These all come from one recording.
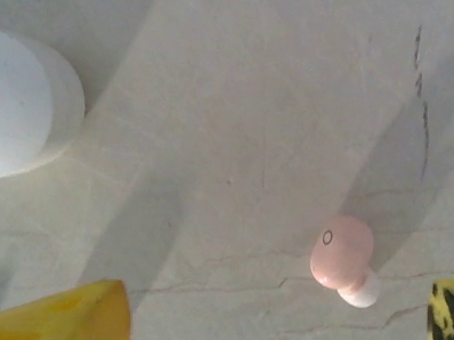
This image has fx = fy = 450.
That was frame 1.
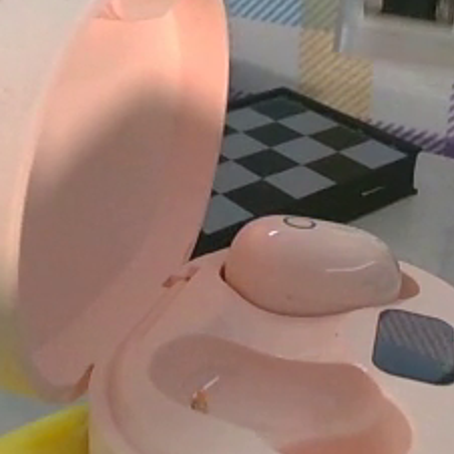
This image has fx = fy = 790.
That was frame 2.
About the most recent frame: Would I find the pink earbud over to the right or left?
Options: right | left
right
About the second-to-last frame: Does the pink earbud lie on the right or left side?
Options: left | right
right
